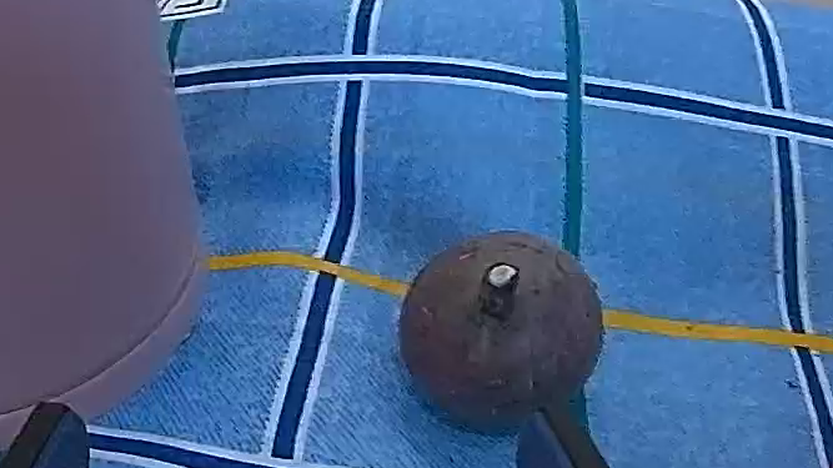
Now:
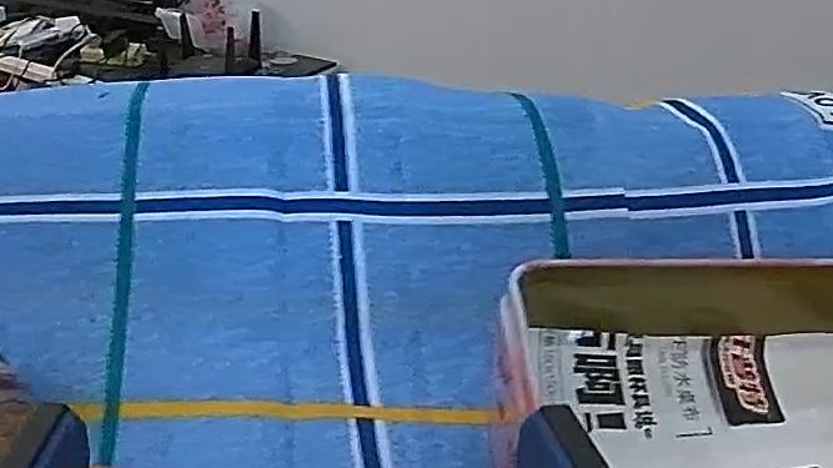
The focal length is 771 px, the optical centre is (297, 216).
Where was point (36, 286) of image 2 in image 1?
out of view
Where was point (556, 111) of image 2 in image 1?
out of view
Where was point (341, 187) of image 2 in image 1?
out of view
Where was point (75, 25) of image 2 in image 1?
out of view
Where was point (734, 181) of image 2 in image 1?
out of view
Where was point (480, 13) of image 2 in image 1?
out of view
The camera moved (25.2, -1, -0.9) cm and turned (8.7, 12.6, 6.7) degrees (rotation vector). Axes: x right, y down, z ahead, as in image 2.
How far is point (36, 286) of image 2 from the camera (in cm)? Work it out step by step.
Same point in image 1: out of view, so can't triangulate
Estimated depth ≈ 26.1 cm
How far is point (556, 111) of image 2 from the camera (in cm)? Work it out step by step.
Same point in image 1: out of view, so can't triangulate
Estimated depth ≈ 29.1 cm
